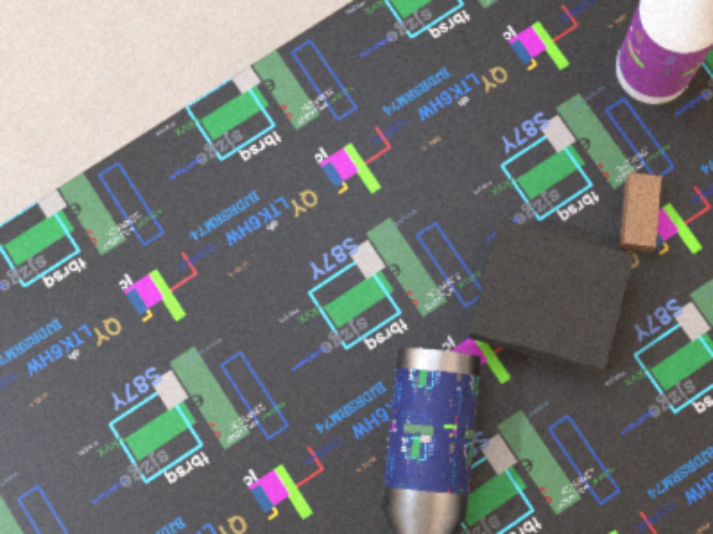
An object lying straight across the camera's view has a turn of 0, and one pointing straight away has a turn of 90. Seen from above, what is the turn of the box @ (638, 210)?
83°
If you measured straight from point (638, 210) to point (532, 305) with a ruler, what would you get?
12 centimetres
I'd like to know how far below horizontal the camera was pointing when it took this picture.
78°
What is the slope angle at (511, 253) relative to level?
0°
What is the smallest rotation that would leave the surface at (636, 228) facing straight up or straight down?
0°
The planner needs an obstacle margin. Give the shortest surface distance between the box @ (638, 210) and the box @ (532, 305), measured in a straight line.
1 centimetre
